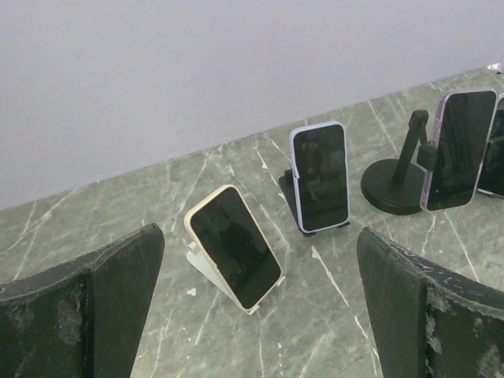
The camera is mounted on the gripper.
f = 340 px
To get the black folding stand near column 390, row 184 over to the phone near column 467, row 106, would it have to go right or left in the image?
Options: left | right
right
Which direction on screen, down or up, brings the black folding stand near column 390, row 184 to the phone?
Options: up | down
up
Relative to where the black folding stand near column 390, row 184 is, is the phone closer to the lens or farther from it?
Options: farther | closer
closer
